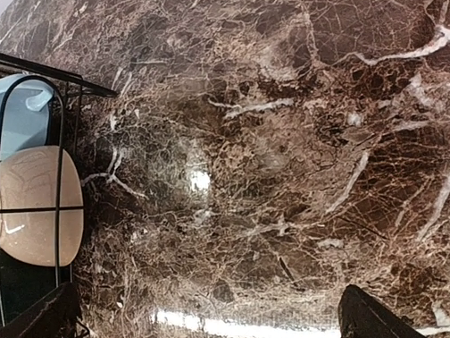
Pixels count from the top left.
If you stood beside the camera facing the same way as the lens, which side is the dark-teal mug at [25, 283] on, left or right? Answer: Left.
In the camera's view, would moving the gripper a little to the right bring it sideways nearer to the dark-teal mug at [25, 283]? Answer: No.
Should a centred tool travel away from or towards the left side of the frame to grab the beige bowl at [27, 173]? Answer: Towards.
